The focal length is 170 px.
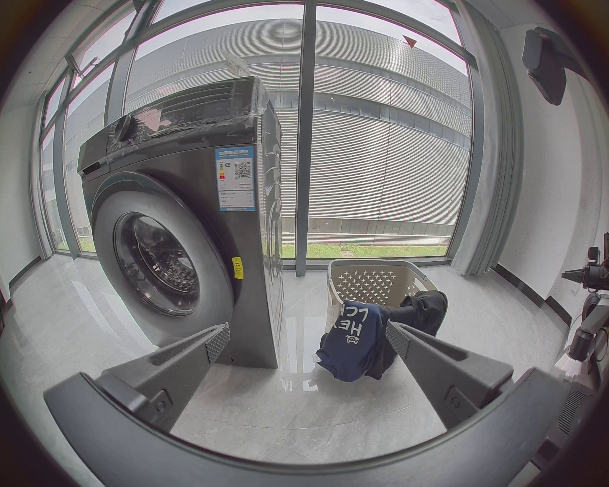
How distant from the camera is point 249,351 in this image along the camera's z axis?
47.0 cm

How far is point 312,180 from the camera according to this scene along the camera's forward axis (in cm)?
103.0

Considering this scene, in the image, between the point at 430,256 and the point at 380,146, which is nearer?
the point at 380,146

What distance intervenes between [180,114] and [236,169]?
0.502 feet

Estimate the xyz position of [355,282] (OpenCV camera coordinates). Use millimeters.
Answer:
(218, 166, 679)

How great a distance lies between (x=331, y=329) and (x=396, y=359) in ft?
1.324

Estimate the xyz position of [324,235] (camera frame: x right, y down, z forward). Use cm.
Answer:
(14.6, -5.8, 119.8)

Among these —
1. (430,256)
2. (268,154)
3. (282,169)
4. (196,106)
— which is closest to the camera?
(196,106)

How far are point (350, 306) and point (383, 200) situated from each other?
964mm

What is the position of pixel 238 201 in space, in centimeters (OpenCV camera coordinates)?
(-11.7, -7.4, 27.5)

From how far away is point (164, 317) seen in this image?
41.0cm

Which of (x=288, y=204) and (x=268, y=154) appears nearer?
(x=268, y=154)

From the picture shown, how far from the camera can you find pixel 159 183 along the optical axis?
21.6cm

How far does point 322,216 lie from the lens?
1.136 meters

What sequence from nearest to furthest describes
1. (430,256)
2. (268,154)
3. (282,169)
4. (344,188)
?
(268,154)
(282,169)
(344,188)
(430,256)

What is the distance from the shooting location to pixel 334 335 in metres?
0.449

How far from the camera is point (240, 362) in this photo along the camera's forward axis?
0.508 metres

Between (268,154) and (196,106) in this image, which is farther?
(268,154)

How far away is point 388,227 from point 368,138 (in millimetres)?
670

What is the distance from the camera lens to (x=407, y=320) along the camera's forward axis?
42.0 centimetres

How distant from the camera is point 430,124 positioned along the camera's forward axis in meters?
0.867

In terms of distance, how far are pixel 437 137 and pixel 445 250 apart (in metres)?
1.071

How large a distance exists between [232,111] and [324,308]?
89.5 centimetres
